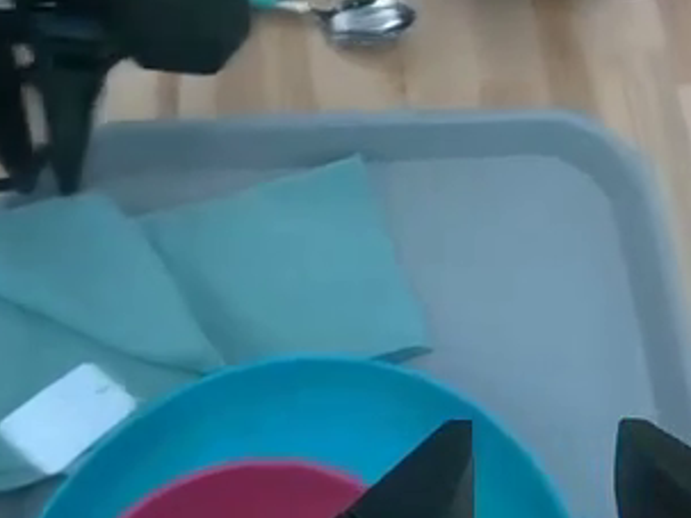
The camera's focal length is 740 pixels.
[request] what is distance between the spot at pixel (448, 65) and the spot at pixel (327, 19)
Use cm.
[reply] 7.9 centimeters.
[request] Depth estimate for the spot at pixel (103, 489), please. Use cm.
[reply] 33.5 centimeters.
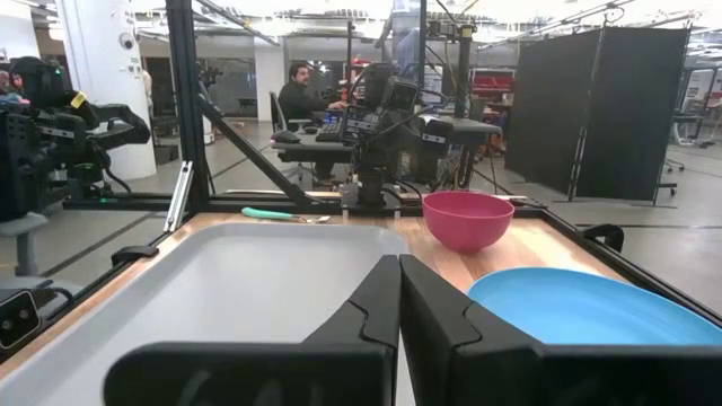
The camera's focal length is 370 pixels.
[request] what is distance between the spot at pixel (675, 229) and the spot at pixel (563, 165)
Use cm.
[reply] 110.6 centimeters.
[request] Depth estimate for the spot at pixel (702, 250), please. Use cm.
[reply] 285.4 centimeters.
